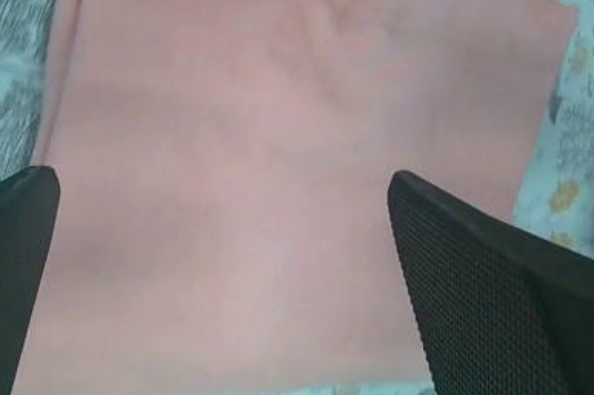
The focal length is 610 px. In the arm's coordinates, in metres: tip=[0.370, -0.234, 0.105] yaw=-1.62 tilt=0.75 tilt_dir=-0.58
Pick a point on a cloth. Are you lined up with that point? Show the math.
Cloth: pixel (308, 23)
Where the gripper would land, going straight down: (126, 111)
Error right in the image ≈ 0.076 m
Error up in the image ≈ 0.029 m
Image right, in the arm's axes = (cos(yaw), sin(yaw)) = (cos(-1.62), sin(-1.62)) = (-0.049, -0.999)
Image up, in the arm's axes = (-sin(yaw), cos(yaw)) = (0.999, -0.049)
Move = error right × image right + error up × image up = 0.076 × (-0.049, -0.999) + 0.029 × (0.999, -0.049) = (0.025, -0.077) m
New position = tip + move = (0.370, -0.234) + (0.025, -0.077) = (0.395, -0.311) m
Length of the move = √(0.025² + (-0.077)²) = 0.081 m
Lined up (within 0.02 m)? 0.081 ≥ 0.02, so no
